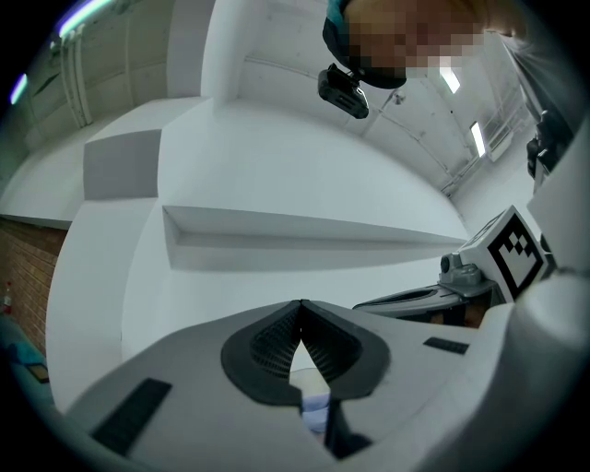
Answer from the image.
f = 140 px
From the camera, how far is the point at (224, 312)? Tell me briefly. 38.2 cm, roughly.
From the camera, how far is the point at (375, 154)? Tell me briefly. 124.4 cm, roughly.
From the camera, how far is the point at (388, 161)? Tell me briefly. 129.8 cm, roughly.
